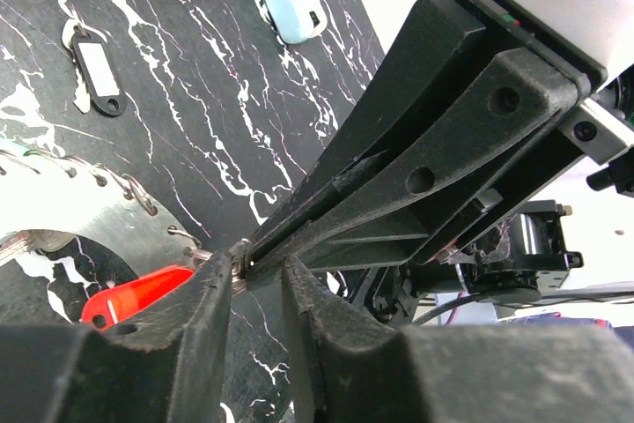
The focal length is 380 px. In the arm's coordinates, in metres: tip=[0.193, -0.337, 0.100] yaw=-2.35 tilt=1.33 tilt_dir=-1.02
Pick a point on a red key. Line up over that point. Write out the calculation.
Red key: at (123, 300)
Spot straight below the gripper: (242, 263)
Offset right in the picture ≈ -0.035 m
Offset up in the picture ≈ -0.016 m
Picture right, in the arm's axes = (cos(yaw), sin(yaw)) = (cos(-2.35), sin(-2.35)) = (-0.703, -0.711)
Picture up, in the arm's axes = (-sin(yaw), cos(yaw)) = (0.711, -0.703)
Move = offset right · picture right + offset up · picture up = -0.035 · (-0.703, -0.711) + (-0.016) · (0.711, -0.703) = (0.013, 0.036) m
Goal = tip + move = (0.193, -0.337) + (0.013, 0.036) = (0.206, -0.301) m
Distance to move = √(0.013² + 0.036²) = 0.038 m
Lined up to begin with (within 0.02 m)? 0.038 ≥ 0.02, so no
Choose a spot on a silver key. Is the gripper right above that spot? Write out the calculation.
Silver key: at (30, 240)
Spot straight below the gripper: (242, 263)
Offset right in the picture ≈ -0.058 m
Offset up in the picture ≈ 0.013 m
Picture right, in the arm's axes = (cos(yaw), sin(yaw)) = (cos(-2.35), sin(-2.35)) = (-0.703, -0.711)
Picture up, in the arm's axes = (-sin(yaw), cos(yaw)) = (0.711, -0.703)
Move = offset right · picture right + offset up · picture up = -0.058 · (-0.703, -0.711) + 0.013 · (0.711, -0.703) = (0.050, 0.032) m
Goal = tip + move = (0.193, -0.337) + (0.050, 0.032) = (0.243, -0.305) m
Distance to move = √(0.050² + 0.032²) = 0.059 m
Lined up (within 0.02 m)? 0.059 ≥ 0.02, so no
